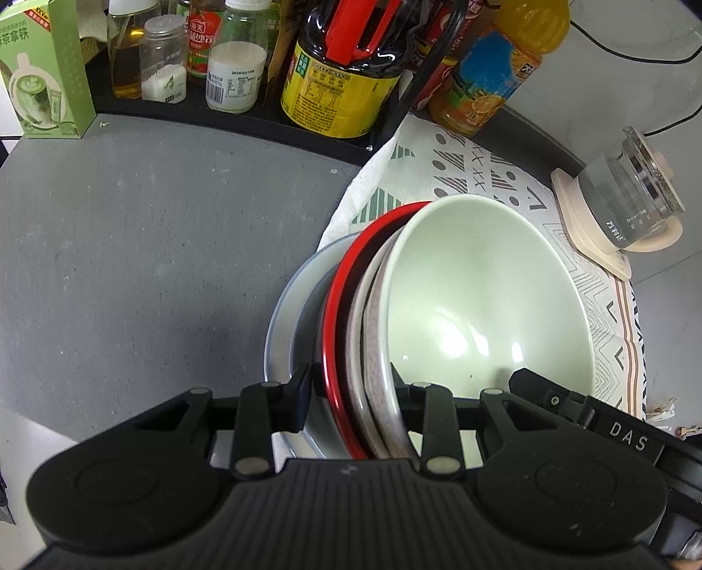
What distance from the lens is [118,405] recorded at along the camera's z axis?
17.3 cm

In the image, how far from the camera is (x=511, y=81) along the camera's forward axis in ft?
0.96

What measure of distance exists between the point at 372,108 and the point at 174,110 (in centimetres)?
18.8

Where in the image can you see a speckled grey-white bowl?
(373, 333)

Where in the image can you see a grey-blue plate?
[285, 316]

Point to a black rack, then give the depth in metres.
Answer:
[267, 127], 0.272 metres

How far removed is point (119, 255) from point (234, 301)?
0.10 metres

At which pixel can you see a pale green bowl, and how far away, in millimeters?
(478, 298), 199 millimeters

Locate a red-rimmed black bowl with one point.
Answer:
(338, 316)

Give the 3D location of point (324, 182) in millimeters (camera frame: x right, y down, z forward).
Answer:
(-22, -100, 291)

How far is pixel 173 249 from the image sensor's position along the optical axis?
0.22 m

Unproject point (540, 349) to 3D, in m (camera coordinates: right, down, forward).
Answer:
(0.126, 0.039, 0.184)

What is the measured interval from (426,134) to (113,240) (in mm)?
356

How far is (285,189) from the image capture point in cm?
27.5

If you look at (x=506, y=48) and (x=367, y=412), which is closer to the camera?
(x=367, y=412)

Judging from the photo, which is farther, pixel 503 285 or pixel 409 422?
pixel 503 285

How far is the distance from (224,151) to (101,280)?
16.0 centimetres

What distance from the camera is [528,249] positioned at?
6.70 inches

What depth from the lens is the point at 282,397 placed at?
0.328ft

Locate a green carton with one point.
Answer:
[44, 75]

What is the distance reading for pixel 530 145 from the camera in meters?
0.44

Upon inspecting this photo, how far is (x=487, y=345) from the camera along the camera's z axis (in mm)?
204

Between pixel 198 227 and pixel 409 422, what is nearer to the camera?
pixel 409 422
